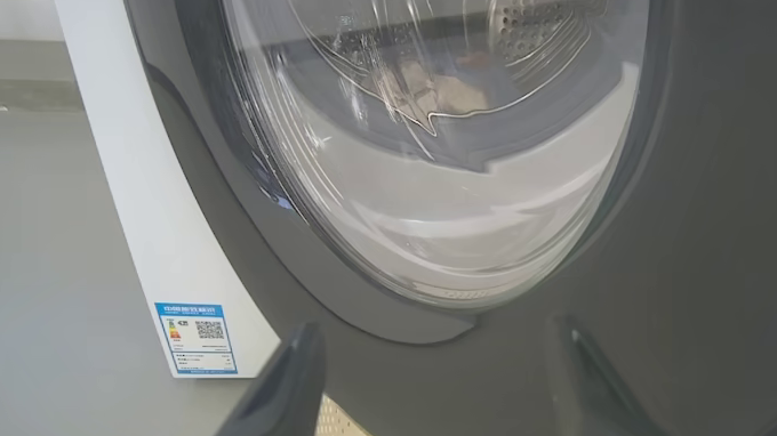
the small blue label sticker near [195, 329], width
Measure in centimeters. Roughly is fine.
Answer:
Probably around 6 centimeters.
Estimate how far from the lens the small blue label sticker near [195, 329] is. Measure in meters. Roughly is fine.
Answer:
The depth is 0.55 meters.
